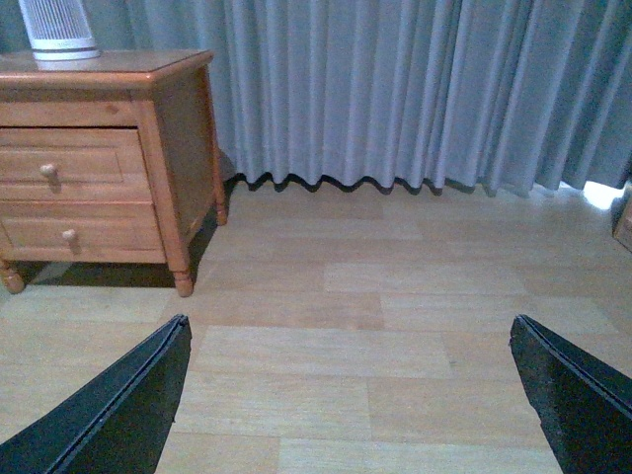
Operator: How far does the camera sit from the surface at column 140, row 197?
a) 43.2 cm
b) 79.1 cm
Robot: b)
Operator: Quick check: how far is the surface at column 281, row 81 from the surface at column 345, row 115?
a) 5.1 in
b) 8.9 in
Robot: b)
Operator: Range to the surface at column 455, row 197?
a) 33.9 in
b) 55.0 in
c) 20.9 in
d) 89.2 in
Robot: b)
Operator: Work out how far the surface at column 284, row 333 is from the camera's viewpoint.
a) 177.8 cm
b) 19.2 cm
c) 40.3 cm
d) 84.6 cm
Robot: d)
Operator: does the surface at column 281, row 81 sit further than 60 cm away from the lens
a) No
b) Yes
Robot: b)
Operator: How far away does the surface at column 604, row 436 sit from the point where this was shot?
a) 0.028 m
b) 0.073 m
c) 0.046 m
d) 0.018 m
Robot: b)
